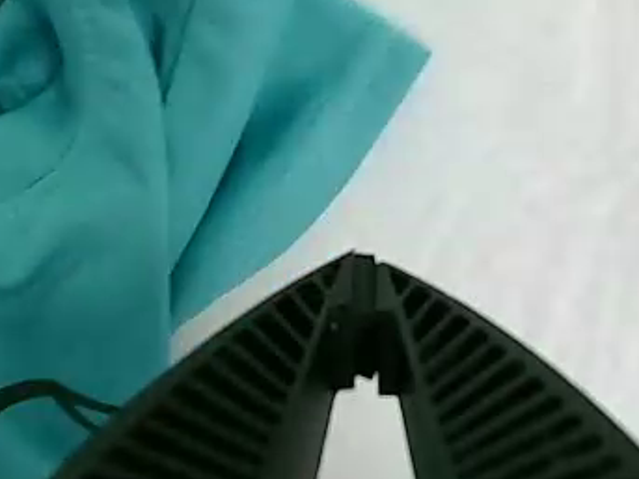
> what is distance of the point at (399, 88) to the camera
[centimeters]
18.8 centimeters
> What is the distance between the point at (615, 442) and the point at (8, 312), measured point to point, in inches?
6.0 inches
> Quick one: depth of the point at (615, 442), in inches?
3.5 inches
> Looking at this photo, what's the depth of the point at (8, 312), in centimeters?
20.4 centimeters
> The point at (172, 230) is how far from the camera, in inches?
7.7 inches
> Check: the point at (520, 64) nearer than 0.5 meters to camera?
yes
